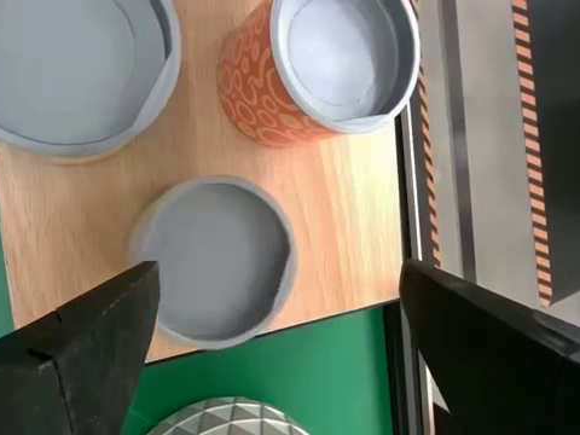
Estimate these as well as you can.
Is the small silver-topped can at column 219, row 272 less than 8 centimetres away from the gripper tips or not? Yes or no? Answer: Yes.
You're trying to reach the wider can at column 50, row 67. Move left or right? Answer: The answer is left.
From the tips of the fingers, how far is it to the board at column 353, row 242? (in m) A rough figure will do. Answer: Looks like 0.11 metres.
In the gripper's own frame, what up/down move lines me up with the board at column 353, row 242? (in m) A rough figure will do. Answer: In the end effector's frame, the vertical correction needed to align with the board at column 353, row 242 is 0.03 metres down.
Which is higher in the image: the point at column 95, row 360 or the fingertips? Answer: The fingertips are higher in the image.
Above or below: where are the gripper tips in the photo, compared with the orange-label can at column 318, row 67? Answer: The gripper tips appear below the orange-label can at column 318, row 67 in the photo.
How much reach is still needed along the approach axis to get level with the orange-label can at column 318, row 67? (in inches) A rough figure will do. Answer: Around 2 inches forward.
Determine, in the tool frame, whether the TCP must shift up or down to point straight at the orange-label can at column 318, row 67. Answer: Go up.
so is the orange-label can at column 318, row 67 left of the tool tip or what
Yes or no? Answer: No.
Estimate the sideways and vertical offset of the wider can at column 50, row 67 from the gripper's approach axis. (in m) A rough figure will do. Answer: The gripper should go 0.06 metres left and 0.06 metres up.
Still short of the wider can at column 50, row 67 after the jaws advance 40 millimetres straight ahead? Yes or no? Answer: No.
